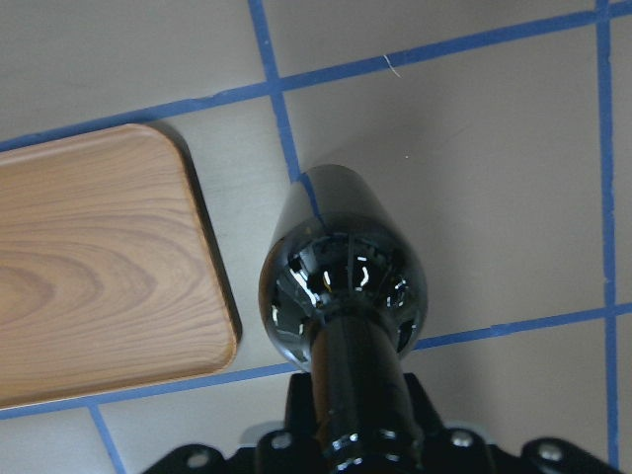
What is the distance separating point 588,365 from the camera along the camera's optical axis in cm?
44.5

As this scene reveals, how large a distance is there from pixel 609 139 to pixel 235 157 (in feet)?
1.032

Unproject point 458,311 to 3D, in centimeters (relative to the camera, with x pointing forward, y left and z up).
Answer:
(43.4, -13.1, -7.2)

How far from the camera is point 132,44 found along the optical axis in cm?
37.5

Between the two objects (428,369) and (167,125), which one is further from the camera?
(428,369)

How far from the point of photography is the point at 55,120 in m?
0.399

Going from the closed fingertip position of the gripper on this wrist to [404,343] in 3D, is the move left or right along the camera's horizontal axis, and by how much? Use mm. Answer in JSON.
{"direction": "right", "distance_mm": 23}

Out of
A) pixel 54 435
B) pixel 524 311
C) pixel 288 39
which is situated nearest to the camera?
pixel 288 39

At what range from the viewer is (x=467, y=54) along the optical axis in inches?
14.28

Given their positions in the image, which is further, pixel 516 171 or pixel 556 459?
pixel 516 171

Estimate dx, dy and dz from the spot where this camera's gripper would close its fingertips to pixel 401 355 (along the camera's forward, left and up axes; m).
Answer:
(0.031, -0.022, 0.008)

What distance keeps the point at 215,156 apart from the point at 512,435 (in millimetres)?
410

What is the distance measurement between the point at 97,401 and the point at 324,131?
14.56 inches

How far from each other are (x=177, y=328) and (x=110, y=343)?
0.076 m

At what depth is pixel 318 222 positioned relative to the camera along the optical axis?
7.69 inches

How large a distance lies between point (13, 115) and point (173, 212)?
0.162m

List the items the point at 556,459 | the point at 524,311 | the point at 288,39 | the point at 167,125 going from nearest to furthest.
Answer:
the point at 556,459
the point at 288,39
the point at 167,125
the point at 524,311

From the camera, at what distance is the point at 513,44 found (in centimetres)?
35.9

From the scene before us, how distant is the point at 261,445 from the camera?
0.369 feet

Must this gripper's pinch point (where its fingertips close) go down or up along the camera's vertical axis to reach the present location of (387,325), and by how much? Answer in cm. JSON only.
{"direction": "up", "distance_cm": 2.5}

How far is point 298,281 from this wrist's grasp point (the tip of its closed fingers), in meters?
0.050

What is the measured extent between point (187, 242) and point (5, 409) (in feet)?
0.956

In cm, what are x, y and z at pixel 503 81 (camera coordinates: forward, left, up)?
(36.8, -14.7, 12.5)

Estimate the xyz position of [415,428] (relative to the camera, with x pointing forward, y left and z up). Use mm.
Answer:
(119, -25, -50)

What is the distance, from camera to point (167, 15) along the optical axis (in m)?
0.367

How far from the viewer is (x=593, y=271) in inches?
16.29

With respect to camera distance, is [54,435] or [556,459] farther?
[54,435]
